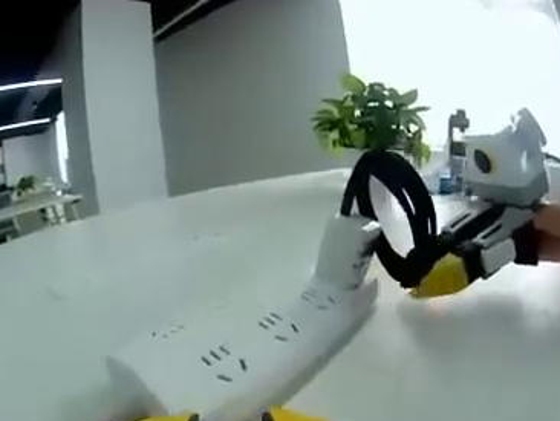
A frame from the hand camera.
Q1. Is the separation between the charger and the camera under 37 centimeters?
A1. Yes.

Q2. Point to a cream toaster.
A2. Cream toaster not found.

Q3. At which pixel can you see the white power strip, and how far away, in centimeters?
A3. (247, 345), 17 centimeters

